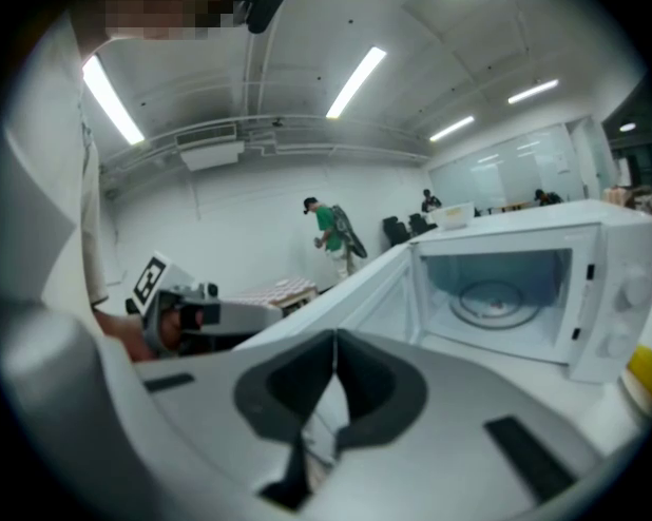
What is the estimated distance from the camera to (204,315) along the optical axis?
12.2 centimetres

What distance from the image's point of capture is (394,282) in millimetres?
274

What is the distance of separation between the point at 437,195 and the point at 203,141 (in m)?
6.204

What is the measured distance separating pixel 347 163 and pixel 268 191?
2.015m

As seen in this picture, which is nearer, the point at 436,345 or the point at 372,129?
the point at 436,345

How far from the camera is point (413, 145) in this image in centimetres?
396.9

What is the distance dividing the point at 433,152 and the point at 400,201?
2.538 metres

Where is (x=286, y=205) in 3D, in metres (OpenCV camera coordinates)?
(-0.774, -1.067, 2.927)

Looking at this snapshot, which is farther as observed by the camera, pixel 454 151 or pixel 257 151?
pixel 454 151

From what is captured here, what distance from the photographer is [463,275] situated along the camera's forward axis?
42.2 centimetres

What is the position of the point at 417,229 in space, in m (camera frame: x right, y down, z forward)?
(1.948, -0.655, 3.041)

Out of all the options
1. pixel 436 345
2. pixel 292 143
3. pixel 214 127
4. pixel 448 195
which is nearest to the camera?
pixel 436 345

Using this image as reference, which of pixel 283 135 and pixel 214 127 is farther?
pixel 283 135

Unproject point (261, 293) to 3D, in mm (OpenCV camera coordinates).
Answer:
(-600, 309, 1408)

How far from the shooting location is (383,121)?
3.304 meters

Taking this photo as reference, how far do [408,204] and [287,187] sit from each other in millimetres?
3320

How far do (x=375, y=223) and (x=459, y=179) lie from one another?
327.0 centimetres

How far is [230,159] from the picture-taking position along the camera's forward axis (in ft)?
7.322

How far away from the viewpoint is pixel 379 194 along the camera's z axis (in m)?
3.676

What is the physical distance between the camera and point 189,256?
2.269 meters

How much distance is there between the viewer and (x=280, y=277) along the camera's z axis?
2866 mm

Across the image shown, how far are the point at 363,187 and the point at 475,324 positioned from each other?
12.604 ft

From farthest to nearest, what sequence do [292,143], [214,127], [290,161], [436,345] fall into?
[290,161]
[292,143]
[214,127]
[436,345]
